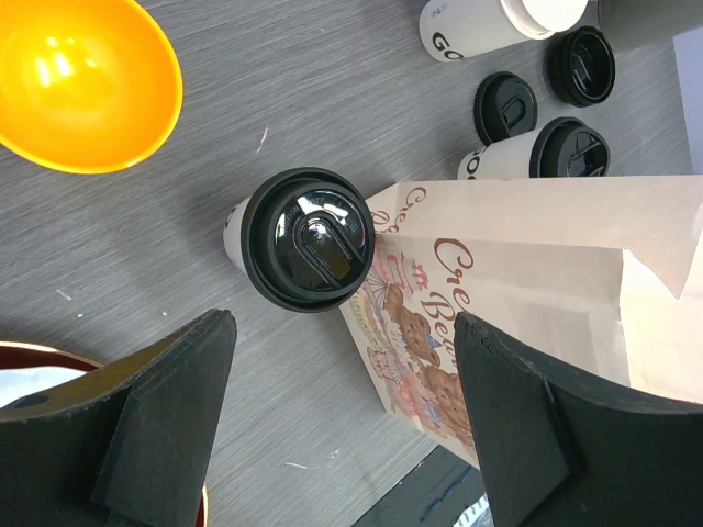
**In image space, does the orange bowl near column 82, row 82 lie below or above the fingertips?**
Above

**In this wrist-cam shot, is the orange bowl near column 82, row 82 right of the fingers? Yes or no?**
No

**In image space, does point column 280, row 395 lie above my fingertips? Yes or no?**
No

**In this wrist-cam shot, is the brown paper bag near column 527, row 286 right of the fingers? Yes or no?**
Yes

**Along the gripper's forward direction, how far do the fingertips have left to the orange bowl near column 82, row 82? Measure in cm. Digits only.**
18.6

